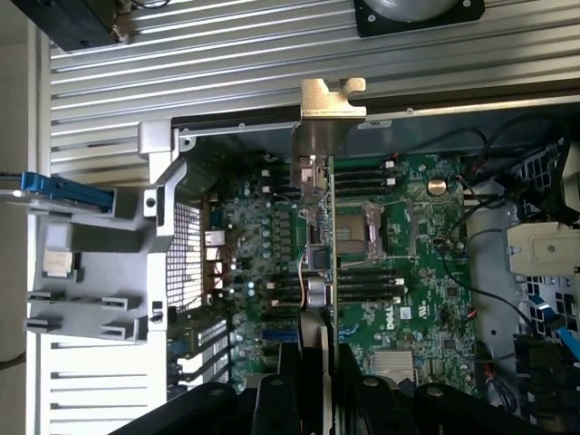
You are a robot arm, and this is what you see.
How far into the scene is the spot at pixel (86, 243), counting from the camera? 369 millimetres
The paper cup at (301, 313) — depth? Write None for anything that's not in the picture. None
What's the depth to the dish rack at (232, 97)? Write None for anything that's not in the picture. None
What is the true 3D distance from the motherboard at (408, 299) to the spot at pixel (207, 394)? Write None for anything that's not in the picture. 357 millimetres
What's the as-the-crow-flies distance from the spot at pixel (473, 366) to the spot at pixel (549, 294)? 112 millimetres
